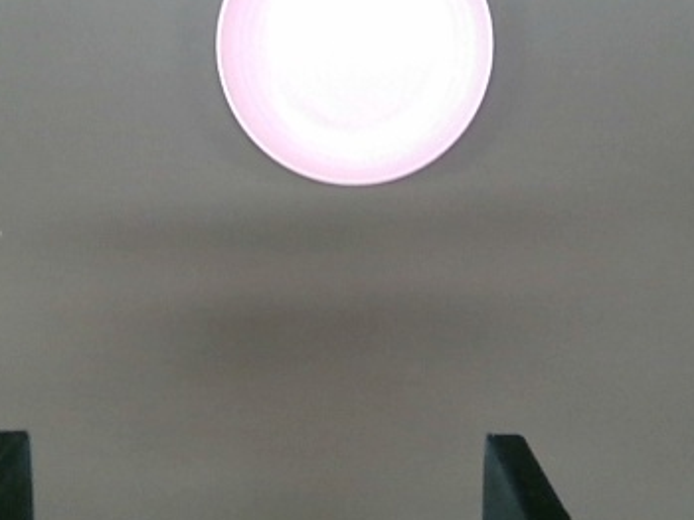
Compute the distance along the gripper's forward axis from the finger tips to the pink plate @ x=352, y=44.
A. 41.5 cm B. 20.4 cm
A
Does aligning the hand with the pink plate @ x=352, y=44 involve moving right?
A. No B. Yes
B
